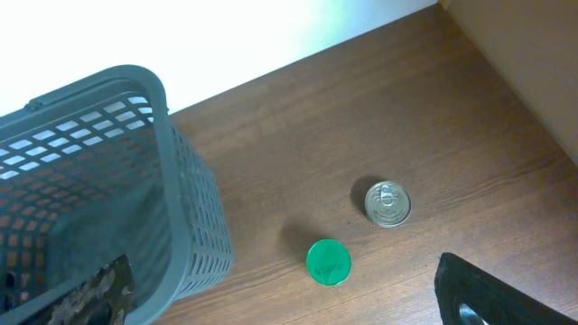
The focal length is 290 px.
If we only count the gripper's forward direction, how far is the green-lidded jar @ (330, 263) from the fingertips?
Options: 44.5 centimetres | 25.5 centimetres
25.5 centimetres
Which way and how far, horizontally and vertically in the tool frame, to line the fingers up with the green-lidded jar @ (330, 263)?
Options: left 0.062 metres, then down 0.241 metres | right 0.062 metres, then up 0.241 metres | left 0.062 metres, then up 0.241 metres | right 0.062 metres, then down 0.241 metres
right 0.062 metres, then down 0.241 metres
